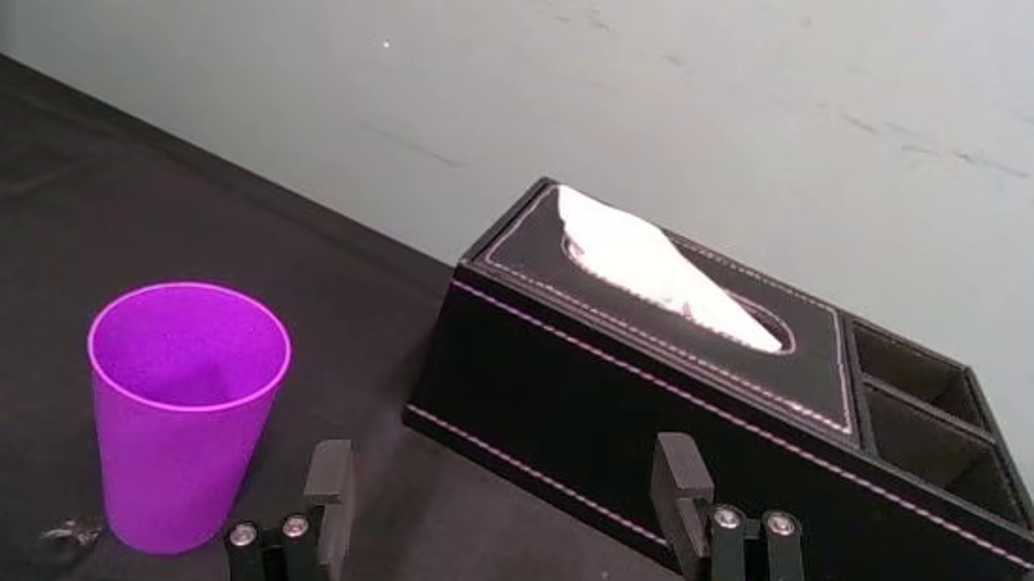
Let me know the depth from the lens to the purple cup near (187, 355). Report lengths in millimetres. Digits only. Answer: 281
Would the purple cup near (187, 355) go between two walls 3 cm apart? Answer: no
